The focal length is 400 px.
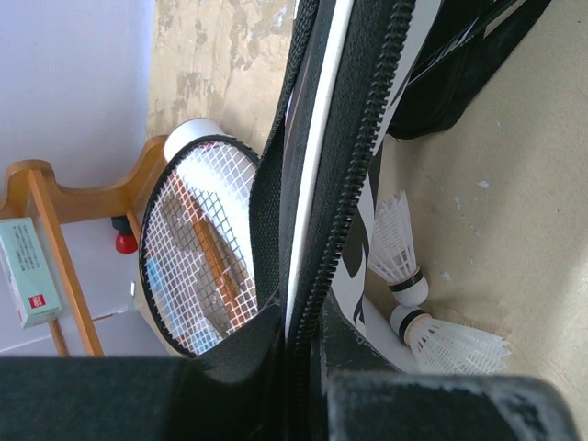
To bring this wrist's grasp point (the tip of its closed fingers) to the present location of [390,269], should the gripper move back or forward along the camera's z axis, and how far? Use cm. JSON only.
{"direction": "forward", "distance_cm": 13.9}

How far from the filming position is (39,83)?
496mm

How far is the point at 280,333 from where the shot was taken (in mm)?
97

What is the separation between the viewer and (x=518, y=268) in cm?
23.7

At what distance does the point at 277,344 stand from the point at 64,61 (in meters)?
0.54

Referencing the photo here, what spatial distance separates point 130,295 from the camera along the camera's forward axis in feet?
2.51

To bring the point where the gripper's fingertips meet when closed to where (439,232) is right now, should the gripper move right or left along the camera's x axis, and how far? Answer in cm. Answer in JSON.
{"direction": "right", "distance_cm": 9.8}

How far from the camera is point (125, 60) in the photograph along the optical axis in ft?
1.77

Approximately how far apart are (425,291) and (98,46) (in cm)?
49.0

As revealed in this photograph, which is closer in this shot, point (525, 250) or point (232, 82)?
point (525, 250)

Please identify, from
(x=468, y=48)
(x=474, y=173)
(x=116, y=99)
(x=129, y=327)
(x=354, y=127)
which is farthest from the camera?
(x=129, y=327)

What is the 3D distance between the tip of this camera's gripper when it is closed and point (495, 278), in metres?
0.16

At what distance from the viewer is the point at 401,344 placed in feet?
0.93

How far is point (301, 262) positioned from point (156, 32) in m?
0.52

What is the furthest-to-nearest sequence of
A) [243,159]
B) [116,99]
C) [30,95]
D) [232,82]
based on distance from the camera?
[116,99]
[30,95]
[232,82]
[243,159]

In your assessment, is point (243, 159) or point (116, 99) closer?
point (243, 159)

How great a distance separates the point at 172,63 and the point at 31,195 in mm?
218

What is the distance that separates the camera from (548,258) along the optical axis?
22.4 cm

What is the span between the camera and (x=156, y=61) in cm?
52.8

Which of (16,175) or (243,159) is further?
(16,175)

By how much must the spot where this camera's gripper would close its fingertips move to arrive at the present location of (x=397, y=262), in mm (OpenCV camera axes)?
(69, 4, 133)

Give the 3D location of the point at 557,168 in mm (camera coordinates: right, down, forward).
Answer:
(151, -30, 212)

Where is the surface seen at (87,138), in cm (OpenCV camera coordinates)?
(-28.0, -11.2, 56.5)

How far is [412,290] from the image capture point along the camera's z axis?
28.3 cm

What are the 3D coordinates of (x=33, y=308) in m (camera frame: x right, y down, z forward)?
(-0.273, 0.093, 0.439)

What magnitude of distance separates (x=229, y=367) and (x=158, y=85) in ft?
1.75

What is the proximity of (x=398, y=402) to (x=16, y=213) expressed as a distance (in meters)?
0.56
